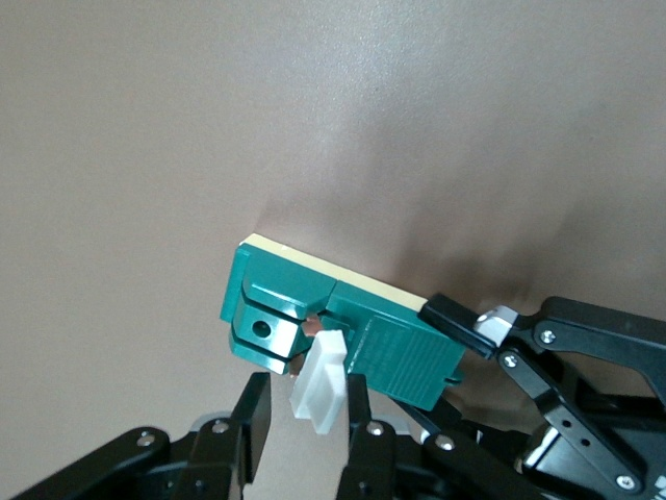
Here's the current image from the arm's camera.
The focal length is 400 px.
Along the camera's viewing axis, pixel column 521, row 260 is 19.5 centimeters out.
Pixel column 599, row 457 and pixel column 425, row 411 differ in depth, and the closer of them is pixel column 599, row 457.
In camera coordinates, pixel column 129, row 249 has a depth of 23.5 centimeters.
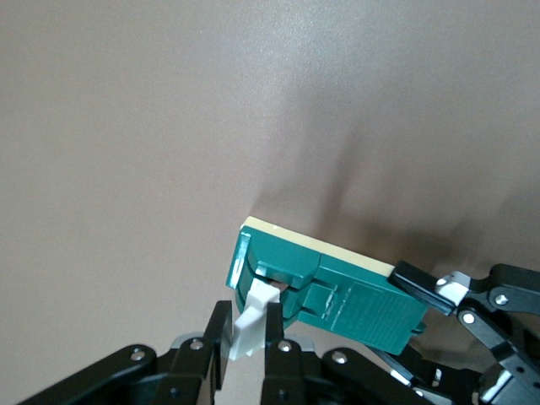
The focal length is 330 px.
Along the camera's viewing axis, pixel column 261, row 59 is 19.0 centimeters out.
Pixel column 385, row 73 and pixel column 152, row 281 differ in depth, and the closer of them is pixel column 385, row 73.
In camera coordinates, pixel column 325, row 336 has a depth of 23.9 centimeters.
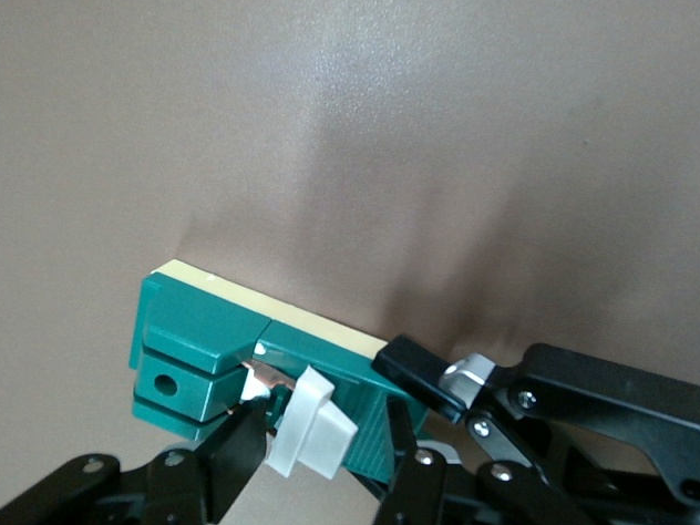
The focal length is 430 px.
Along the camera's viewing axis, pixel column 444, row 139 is 15.4 centimeters out.
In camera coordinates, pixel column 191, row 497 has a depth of 9.4 centimeters.
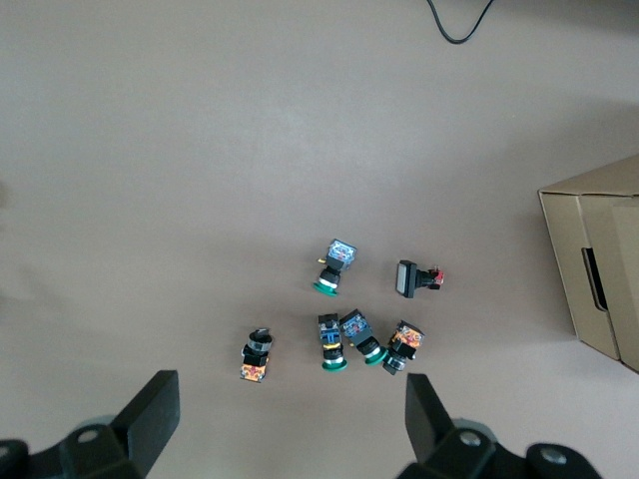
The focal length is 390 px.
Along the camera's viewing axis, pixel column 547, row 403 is 60.4 centimeters out.
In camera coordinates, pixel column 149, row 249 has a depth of 56.5 centimeters.
